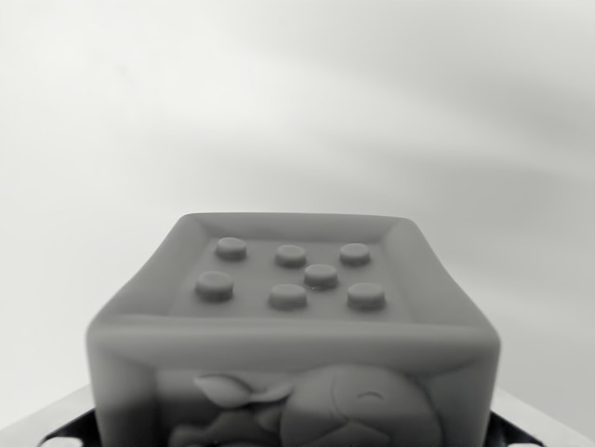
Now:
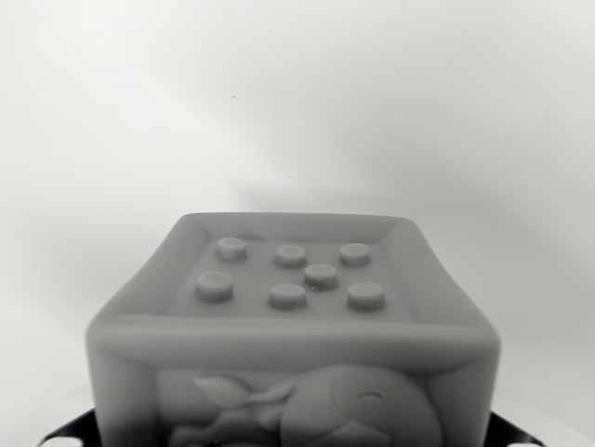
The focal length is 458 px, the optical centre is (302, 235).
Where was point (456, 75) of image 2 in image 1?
[29, 113]
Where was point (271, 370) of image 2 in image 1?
moved
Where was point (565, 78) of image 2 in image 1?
[84, 90]
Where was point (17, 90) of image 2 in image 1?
out of view
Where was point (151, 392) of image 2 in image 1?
moved
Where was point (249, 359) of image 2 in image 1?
moved
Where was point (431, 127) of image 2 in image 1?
[32, 144]
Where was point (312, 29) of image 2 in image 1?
out of view
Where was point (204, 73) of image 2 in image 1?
out of view
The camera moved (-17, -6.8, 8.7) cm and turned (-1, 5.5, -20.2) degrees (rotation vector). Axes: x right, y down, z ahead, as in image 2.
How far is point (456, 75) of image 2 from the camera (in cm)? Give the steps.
Same point in image 1: (29, 113)
Lens distortion: small
Without the rotation = (29, 113) rotated by (1, -5.5, 20.2) degrees = (31, -4)
Shift in x = 31 - 456 = -425 px
Pixels from centre = 31 - 302 = -271 px
Depth = (focal length * move right - pixels from centre * move ahead) / shift = (458 * (-17) - (-271) * 8.7) / (-425) = (-7786 - (-2357.7)) / (-425) = -5428.3 / (-425) = 12.8 cm
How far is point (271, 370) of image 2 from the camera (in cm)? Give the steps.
Same point in image 1: it moved, so can't triangulate
Depth by eye ≈ 7.2 cm
